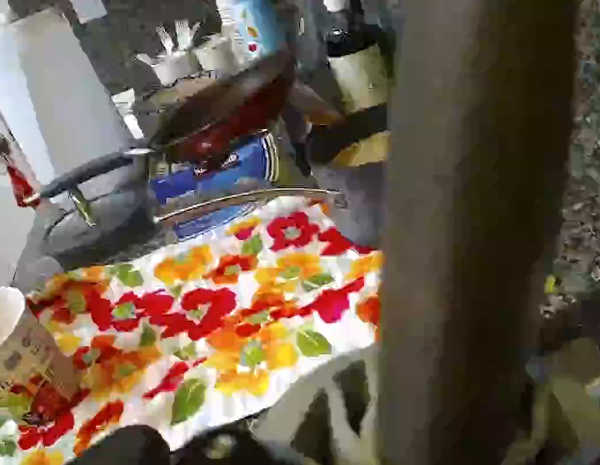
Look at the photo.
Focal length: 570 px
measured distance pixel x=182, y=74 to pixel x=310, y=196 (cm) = 88.0
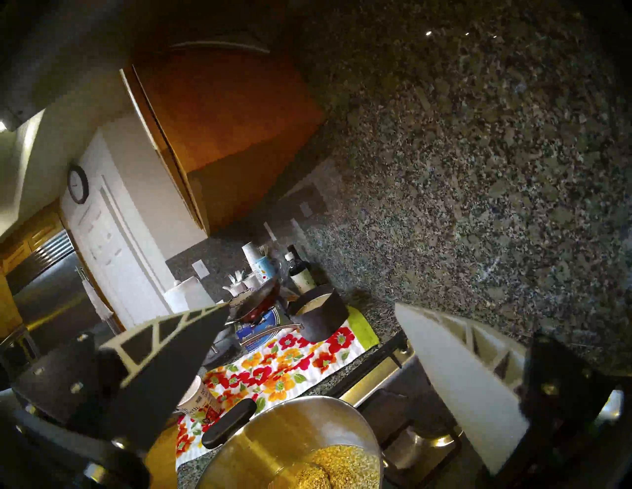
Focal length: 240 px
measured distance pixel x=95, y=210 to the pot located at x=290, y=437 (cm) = 210.6
